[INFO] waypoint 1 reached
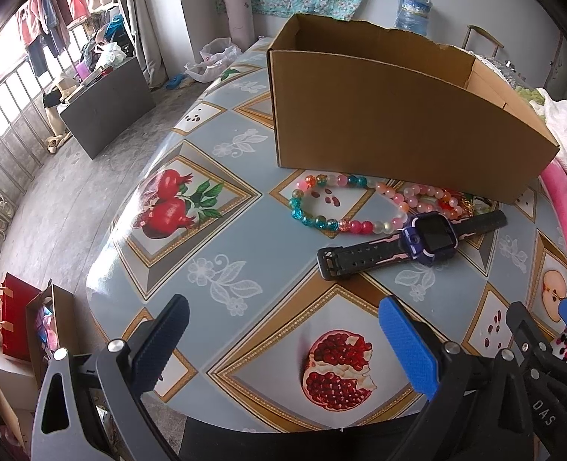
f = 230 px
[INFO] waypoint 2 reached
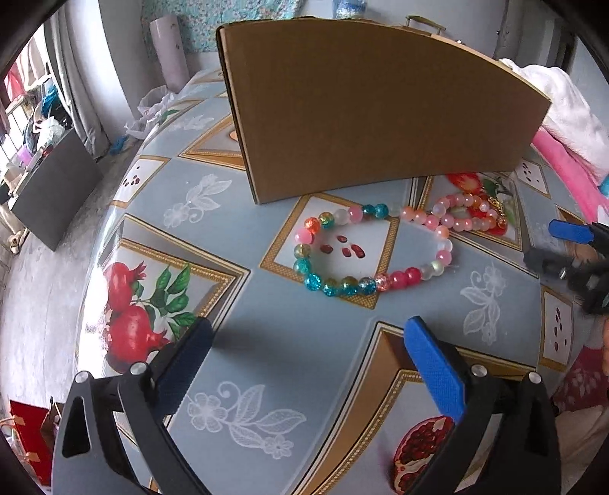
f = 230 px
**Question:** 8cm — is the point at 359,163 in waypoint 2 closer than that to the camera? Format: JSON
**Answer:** {"estimate": false}

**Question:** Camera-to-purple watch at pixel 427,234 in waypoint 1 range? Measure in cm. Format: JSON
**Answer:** {"estimate_cm": 15.8}

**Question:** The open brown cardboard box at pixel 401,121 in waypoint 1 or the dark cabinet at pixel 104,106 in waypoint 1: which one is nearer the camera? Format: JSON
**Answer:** {"estimate": "open brown cardboard box"}

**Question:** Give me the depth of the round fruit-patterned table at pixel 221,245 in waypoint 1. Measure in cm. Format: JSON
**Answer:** {"estimate_cm": 17.9}

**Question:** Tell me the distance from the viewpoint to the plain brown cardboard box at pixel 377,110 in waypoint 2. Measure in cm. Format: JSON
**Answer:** {"estimate_cm": 10.7}

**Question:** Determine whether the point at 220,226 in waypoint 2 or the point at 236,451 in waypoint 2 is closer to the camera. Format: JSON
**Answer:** {"estimate": "point at 236,451 in waypoint 2"}

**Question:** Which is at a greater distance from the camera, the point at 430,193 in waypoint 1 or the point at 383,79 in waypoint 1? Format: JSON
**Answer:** {"estimate": "point at 430,193 in waypoint 1"}

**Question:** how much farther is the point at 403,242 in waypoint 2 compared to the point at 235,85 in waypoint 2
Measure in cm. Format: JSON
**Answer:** {"estimate_cm": 5.9}

